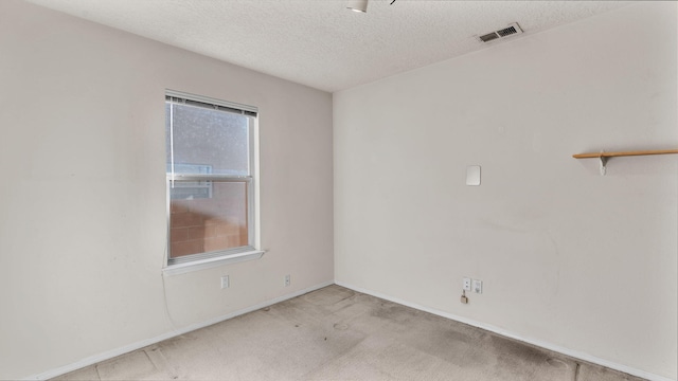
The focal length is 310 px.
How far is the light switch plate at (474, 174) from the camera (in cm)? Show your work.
Opposite edges: (473, 165), (473, 186)
Actual size ≈ 18.7 cm
Size in the image = 186 - 165 = 21 px
Distance = focal length * actual size / size in the image = 310 * 18.7 / 21 = 276.0 cm
